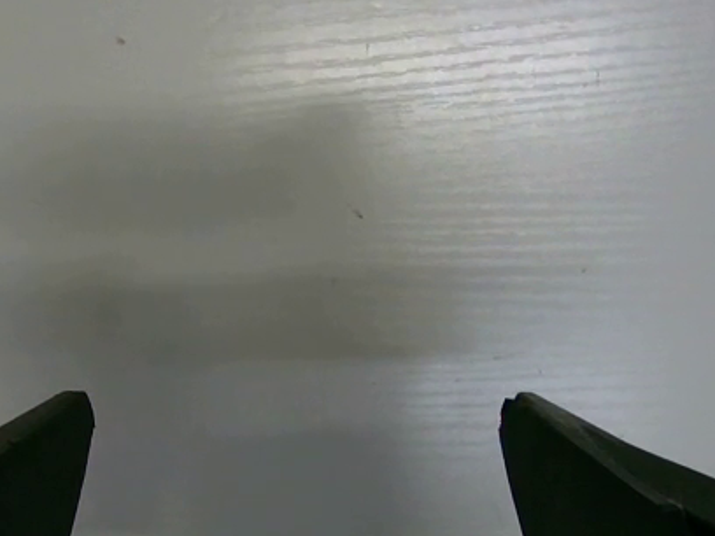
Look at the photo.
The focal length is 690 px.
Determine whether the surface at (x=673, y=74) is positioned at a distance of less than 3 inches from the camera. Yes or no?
No.
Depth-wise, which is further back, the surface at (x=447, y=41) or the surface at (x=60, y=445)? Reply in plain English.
The surface at (x=447, y=41), I'd say.
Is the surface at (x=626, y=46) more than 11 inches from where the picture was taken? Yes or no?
No.
